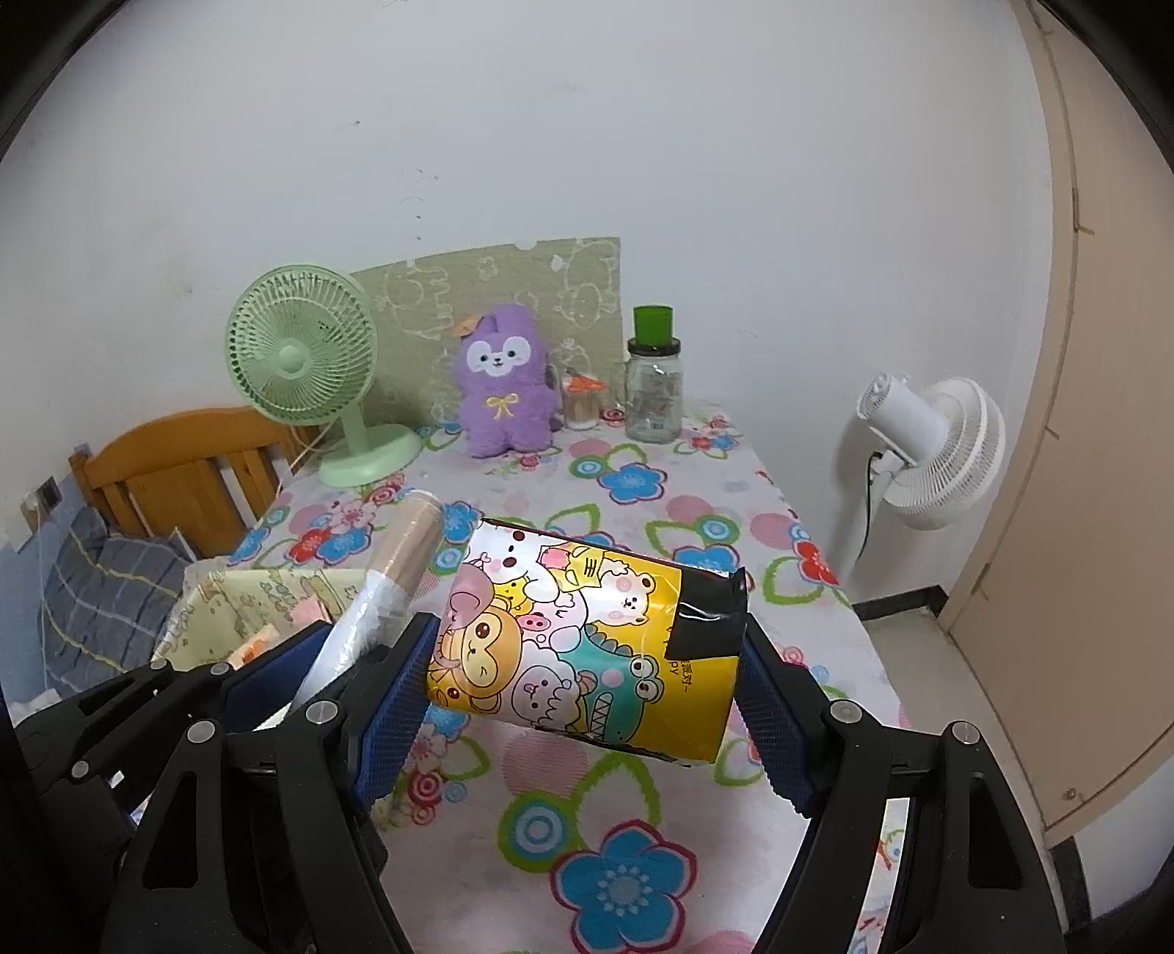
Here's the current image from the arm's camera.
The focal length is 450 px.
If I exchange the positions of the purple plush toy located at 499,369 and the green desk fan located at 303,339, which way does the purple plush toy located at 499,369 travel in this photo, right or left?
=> left
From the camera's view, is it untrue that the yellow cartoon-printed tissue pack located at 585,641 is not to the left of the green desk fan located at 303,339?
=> no
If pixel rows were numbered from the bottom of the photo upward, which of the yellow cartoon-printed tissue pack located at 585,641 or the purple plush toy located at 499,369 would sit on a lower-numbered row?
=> the yellow cartoon-printed tissue pack
